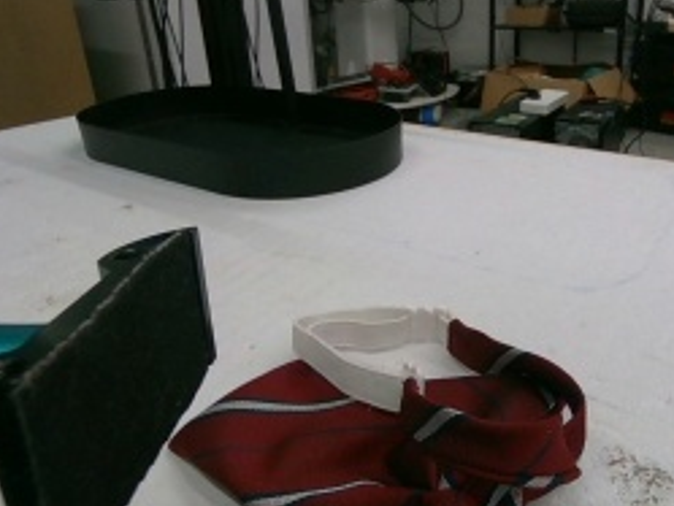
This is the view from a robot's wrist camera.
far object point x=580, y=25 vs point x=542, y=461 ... point x=580, y=25
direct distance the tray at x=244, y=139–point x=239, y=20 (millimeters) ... 1073
